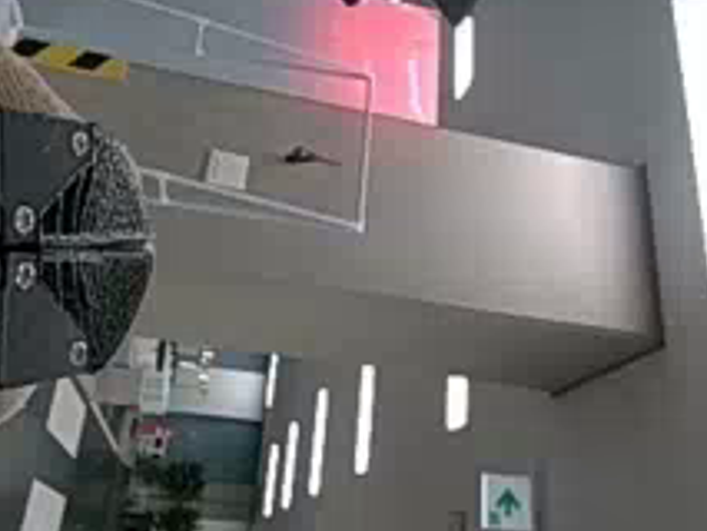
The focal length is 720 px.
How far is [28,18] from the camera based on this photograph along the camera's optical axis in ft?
7.797

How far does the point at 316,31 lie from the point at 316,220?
885 millimetres

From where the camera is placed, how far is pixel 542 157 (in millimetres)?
2590

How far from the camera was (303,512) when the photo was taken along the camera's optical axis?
28.908ft

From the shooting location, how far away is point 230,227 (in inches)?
87.44

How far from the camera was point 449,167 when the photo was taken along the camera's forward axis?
248.4cm

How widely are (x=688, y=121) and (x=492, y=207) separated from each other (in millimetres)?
765

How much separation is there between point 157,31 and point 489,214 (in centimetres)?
129.1

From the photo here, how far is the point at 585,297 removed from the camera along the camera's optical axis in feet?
7.900

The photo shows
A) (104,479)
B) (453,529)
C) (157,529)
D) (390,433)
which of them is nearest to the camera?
(453,529)

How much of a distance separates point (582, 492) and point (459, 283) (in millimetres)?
1077

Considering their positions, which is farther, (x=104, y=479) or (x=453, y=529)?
(x=104, y=479)

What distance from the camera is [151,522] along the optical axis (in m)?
11.993

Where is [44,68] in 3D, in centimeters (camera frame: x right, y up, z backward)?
(-96.9, 62.4, -229.8)

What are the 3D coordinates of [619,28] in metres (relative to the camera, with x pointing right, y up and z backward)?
(1.176, 1.051, -3.089)

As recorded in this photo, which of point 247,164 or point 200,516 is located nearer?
point 247,164

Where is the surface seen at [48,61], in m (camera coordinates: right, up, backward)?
(-0.962, 0.647, -2.304)

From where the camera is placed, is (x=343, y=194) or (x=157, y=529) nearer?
(x=343, y=194)

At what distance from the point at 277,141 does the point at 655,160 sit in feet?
4.604

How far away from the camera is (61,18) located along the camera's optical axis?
240.4cm

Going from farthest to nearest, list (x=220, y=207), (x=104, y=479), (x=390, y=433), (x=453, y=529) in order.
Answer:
(x=104, y=479) → (x=390, y=433) → (x=453, y=529) → (x=220, y=207)

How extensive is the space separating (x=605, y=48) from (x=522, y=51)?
1137 millimetres

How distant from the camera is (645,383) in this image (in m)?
2.472
